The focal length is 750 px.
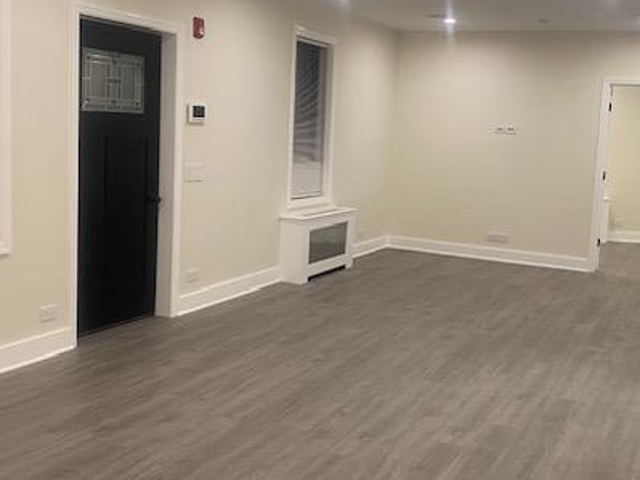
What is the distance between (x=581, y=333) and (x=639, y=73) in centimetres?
367

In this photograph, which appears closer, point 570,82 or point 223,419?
point 223,419

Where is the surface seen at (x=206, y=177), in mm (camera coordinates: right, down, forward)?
(-894, -493, 5964)

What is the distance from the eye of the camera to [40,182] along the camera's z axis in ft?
14.8

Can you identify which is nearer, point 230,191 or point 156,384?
point 156,384

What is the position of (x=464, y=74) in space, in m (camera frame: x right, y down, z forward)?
(1.72, -1.97, 8.89)

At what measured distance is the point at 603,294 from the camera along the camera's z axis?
7.22 meters

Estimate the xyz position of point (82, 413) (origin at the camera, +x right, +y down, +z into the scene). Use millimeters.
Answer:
(-1189, 868, 3850)

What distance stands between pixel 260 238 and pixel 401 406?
3012mm

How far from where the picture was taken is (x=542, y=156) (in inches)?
337

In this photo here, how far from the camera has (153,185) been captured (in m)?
5.59

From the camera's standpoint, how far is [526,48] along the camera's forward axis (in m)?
8.53

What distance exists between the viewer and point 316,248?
24.2 feet

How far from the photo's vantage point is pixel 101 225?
5.19m

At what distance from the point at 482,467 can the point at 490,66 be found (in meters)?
6.29

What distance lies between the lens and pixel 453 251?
9.23 m

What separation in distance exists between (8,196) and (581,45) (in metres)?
6.40

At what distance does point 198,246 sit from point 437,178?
4.10 m

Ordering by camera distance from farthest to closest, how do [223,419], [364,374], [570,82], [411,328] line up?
[570,82]
[411,328]
[364,374]
[223,419]

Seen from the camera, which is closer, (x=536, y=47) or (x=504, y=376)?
(x=504, y=376)

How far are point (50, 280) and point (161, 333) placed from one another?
36.8 inches

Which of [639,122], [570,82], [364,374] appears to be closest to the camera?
[364,374]

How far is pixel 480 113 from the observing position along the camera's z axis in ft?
29.1
